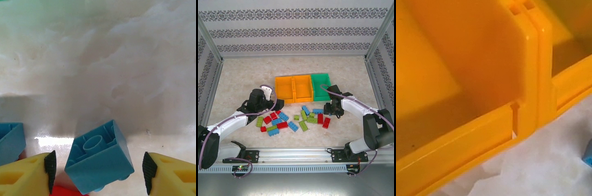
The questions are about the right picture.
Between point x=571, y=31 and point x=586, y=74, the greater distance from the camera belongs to point x=571, y=31.
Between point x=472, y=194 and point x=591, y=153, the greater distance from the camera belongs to point x=591, y=153.
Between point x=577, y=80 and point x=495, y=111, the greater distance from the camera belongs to point x=577, y=80.
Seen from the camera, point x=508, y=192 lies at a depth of 0.231 m.
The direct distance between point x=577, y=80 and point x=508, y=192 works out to 0.085 m.
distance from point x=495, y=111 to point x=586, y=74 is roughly 0.081 m
